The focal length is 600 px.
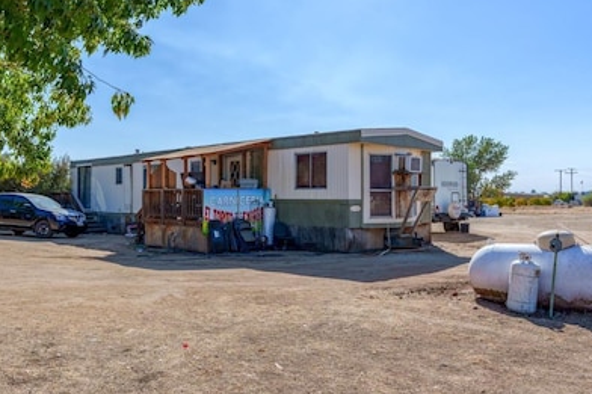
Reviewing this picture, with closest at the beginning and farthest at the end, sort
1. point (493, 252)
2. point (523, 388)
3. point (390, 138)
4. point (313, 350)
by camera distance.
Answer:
point (523, 388) → point (313, 350) → point (493, 252) → point (390, 138)

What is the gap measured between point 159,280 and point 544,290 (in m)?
5.69

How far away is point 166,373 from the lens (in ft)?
14.9

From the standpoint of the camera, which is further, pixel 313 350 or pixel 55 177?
pixel 55 177

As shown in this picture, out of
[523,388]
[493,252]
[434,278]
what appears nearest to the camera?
[523,388]

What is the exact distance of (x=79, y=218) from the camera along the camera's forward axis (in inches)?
790

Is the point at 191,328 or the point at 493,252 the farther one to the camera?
the point at 493,252

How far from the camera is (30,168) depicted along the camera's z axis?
30.4 feet

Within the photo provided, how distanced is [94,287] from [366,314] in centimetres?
424

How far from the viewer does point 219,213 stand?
15183 mm

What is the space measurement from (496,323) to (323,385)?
2969 mm

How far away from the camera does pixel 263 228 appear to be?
1604 cm

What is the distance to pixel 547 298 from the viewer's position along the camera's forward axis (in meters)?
7.15

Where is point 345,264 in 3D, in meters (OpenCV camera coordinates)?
(0.97, 1.36, 12.02)

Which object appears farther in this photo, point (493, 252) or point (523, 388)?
point (493, 252)

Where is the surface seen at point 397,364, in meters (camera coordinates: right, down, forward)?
(0.83, 1.37, 4.94)

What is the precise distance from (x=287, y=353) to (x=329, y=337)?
73cm

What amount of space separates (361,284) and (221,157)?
1025 cm

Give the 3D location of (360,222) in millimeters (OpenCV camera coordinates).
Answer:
(1565, 631, 14767)

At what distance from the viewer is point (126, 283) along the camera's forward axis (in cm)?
926

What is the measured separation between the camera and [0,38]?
4.81m

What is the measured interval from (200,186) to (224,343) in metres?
12.4

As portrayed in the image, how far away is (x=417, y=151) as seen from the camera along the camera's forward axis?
53.5 ft
